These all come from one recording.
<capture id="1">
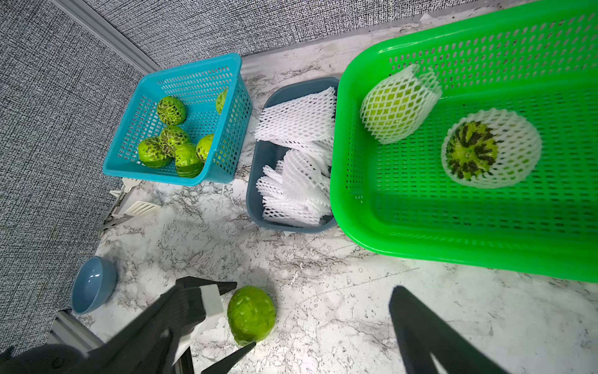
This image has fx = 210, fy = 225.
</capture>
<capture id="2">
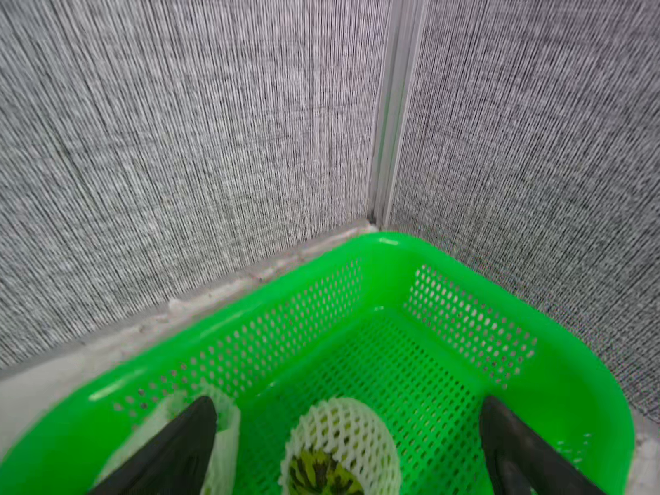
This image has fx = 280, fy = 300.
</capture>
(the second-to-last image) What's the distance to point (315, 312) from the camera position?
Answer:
32.1 centimetres
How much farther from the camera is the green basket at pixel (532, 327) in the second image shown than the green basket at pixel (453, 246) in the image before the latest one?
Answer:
3.5 centimetres
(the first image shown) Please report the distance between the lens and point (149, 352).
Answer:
7.4 centimetres
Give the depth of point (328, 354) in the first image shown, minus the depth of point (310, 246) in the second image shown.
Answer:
-17.7 centimetres
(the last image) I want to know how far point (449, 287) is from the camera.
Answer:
28.7 centimetres
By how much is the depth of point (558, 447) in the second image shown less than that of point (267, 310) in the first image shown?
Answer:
10.4 centimetres
